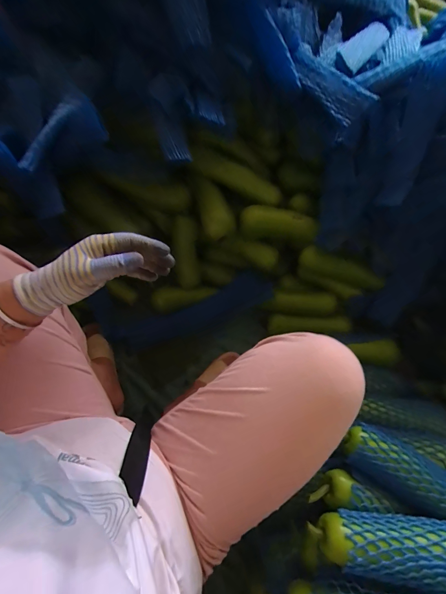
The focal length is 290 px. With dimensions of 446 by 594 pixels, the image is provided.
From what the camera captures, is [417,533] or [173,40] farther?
[173,40]

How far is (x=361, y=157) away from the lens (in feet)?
1.812

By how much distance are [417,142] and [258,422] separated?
21.23 inches

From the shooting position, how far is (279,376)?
1.216 ft

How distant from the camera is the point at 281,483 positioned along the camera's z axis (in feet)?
1.248

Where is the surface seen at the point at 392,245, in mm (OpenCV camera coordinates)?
(356, -108, 599)

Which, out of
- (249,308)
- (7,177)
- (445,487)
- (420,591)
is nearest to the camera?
(420,591)

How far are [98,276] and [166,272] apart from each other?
0.092 meters

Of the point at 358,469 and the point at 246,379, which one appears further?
the point at 358,469

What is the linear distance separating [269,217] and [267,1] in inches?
14.56

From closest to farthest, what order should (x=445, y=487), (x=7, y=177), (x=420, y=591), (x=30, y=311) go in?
(x=30, y=311), (x=420, y=591), (x=445, y=487), (x=7, y=177)

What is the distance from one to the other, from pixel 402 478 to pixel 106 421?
43.8cm

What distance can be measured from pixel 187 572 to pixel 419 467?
1.162 feet

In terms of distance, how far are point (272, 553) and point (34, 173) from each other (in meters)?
0.790

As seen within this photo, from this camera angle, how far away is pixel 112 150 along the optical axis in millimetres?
528

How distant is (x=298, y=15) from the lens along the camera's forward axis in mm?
542

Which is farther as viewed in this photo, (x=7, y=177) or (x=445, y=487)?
(x=7, y=177)

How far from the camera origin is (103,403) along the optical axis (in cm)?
48.7

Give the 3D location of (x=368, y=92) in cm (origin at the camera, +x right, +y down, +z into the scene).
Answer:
(25.8, -36.3, 50.6)

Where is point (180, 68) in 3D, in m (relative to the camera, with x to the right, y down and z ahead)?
(-0.081, -0.436, 0.545)

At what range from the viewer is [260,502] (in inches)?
15.07

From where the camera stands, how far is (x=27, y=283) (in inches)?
12.37

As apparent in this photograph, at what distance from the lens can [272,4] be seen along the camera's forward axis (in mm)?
525
